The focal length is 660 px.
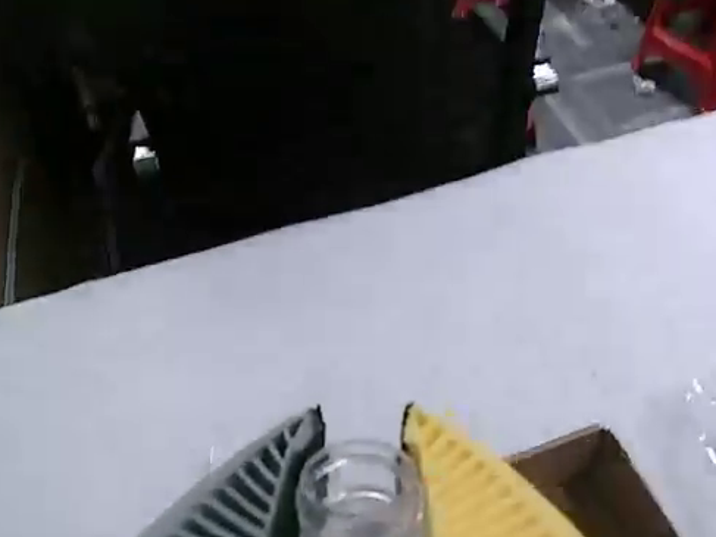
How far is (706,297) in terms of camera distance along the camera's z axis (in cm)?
45.2

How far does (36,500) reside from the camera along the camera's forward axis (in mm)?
399

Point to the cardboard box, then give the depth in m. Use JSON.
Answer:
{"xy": [610, 511], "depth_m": 0.363}

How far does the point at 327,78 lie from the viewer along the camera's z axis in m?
0.649

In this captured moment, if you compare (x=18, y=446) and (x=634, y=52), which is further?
(x=634, y=52)

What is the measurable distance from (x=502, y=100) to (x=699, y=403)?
41.6 cm

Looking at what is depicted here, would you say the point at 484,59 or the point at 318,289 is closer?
the point at 318,289

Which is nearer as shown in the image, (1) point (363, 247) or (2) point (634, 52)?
(1) point (363, 247)

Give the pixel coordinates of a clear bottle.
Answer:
(362,511)

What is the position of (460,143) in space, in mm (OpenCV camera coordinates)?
(114, -138, 740)

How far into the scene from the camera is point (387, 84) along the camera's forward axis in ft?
2.185

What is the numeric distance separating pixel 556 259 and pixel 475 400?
132 mm

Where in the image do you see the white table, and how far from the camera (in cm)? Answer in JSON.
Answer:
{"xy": [346, 312], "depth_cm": 46.9}

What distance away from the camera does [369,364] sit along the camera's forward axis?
44.3 cm

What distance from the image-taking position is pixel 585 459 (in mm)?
368

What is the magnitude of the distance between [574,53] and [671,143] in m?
1.185

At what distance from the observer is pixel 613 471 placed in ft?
1.159

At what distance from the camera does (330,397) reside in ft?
1.407

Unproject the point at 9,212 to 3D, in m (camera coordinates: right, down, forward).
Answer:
(-0.513, -0.081, 1.002)

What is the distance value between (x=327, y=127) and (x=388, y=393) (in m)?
0.347
